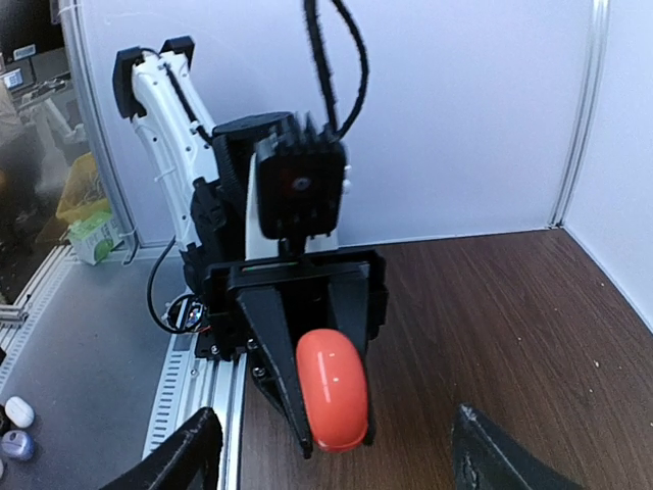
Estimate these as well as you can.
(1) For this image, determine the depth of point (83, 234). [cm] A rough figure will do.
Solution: 62 cm.
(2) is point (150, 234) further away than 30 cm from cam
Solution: Yes.
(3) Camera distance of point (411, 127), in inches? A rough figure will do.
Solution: 24 in.
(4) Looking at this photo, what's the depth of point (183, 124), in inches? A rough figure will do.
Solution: 12 in.
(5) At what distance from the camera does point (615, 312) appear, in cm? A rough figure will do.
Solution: 48 cm.
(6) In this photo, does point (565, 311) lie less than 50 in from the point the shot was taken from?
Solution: Yes.
